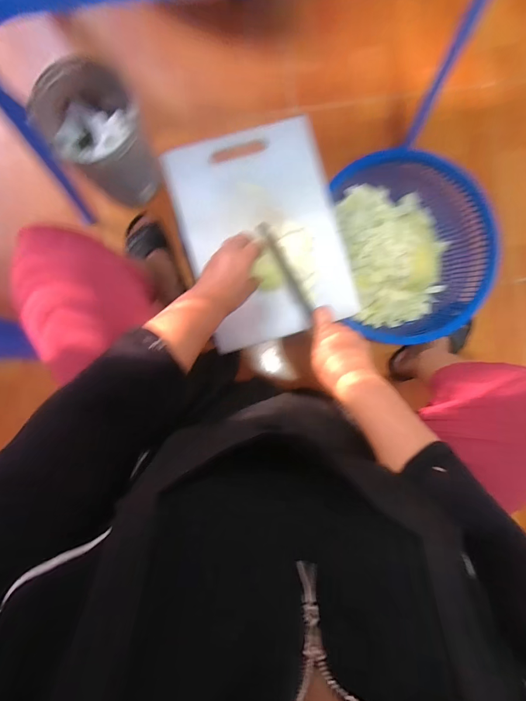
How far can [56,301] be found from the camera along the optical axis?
0.362 m

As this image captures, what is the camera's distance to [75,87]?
63.5cm

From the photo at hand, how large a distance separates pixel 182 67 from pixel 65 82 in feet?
1.015

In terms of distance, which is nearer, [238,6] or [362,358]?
[362,358]

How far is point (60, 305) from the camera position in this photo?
0.363 metres

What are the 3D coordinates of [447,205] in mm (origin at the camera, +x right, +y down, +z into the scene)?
(422, -332, 764)

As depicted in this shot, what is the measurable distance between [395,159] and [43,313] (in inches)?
29.79

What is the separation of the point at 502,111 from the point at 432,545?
3.541 feet

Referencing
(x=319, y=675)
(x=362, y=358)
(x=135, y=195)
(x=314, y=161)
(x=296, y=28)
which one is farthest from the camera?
(x=296, y=28)

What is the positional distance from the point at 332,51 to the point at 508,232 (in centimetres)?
64.7

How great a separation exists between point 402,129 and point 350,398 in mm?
736

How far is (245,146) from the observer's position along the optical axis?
0.555m

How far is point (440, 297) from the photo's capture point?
81.6 cm

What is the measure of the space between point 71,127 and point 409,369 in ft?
2.866

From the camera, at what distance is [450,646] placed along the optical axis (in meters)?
0.159

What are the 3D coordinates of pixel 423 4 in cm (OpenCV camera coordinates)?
(38.8, -83.6, 80.8)

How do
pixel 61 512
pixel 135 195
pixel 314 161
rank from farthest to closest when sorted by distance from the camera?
pixel 135 195 > pixel 314 161 > pixel 61 512

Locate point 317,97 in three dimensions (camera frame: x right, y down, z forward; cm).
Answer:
(13.5, -62.4, 82.5)

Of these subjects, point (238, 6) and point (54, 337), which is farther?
point (238, 6)

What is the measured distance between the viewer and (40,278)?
0.361 meters

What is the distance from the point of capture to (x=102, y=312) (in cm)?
39.4

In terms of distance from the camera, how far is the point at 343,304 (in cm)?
56.2

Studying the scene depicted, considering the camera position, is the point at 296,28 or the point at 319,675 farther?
the point at 296,28
